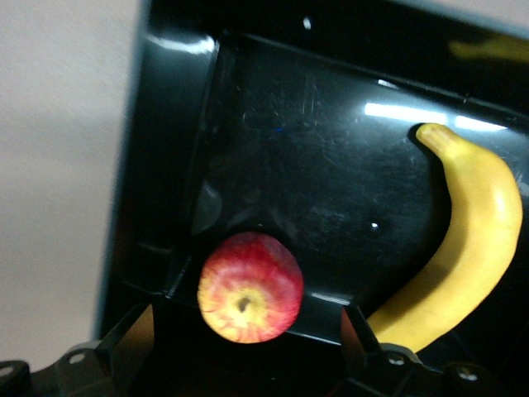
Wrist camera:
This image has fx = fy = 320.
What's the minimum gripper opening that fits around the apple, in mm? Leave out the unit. 65
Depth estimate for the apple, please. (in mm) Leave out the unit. 198
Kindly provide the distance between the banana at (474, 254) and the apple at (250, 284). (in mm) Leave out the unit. 150
